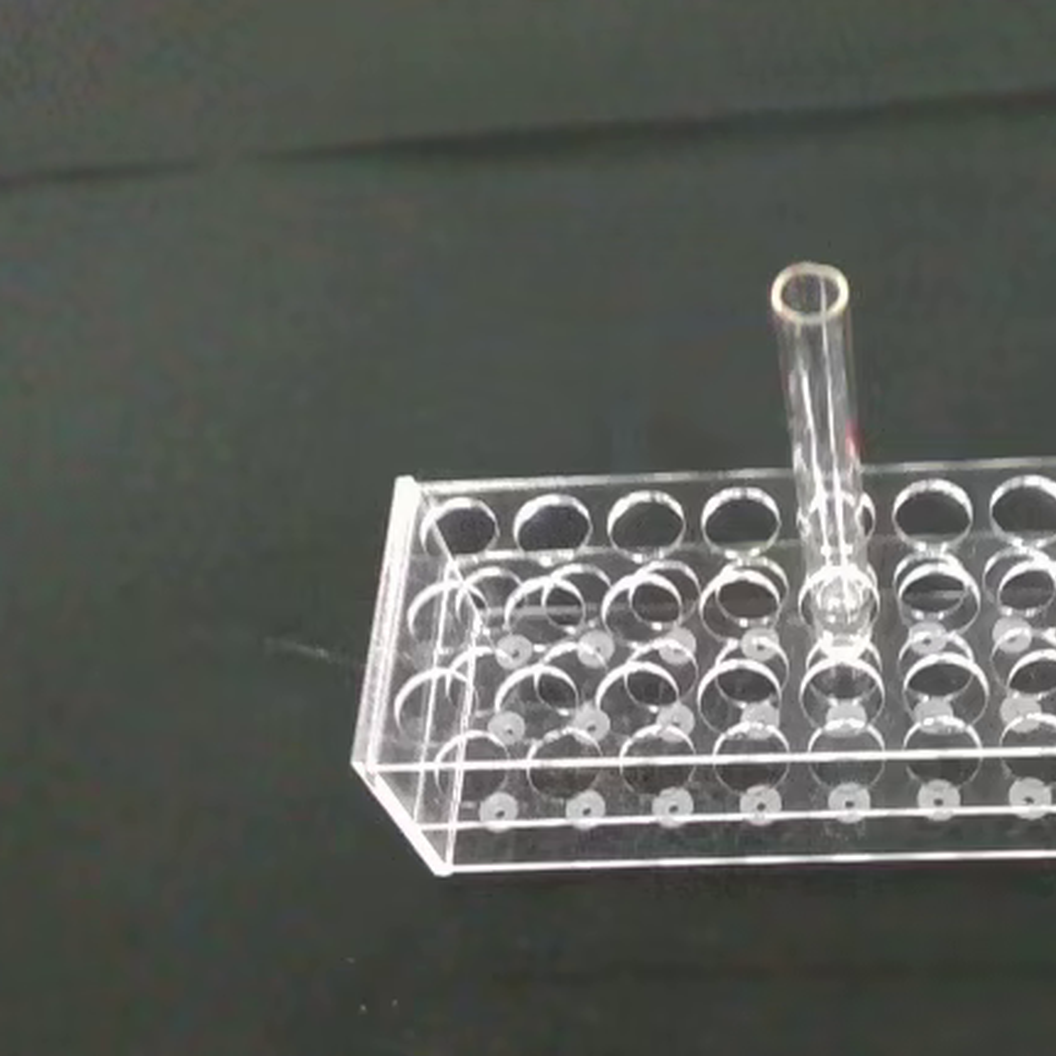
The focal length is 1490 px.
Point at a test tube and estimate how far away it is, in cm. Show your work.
Location: (807, 290)
Edge pixels: (791, 453), (857, 447)
Size in pixels = √((857 - 791)² + (453 - 447)²) = 66 px
Real size ≈ 1.5 cm
Depth = focal length · real size / size in pixels = 1490 · 1.5 / 66 = 33.9 cm
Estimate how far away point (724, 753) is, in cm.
35.9
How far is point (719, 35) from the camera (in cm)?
57.7
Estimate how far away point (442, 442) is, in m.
0.482
